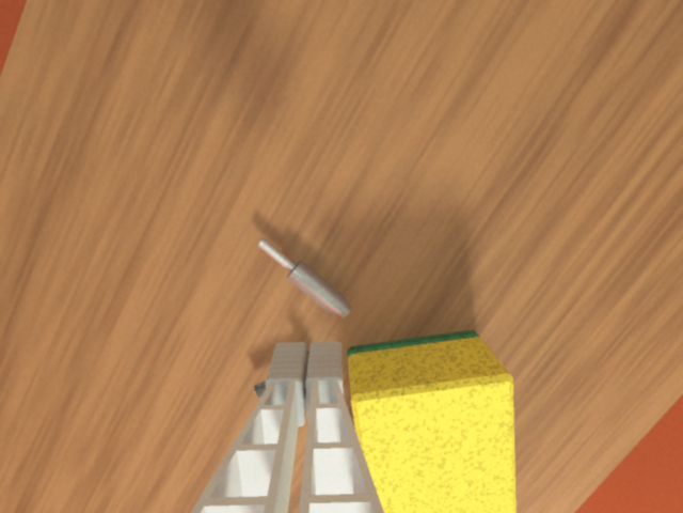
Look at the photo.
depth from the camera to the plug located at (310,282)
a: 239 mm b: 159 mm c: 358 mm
b
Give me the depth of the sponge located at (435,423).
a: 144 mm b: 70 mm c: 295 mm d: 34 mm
a
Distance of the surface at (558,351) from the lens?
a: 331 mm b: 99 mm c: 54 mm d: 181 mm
d
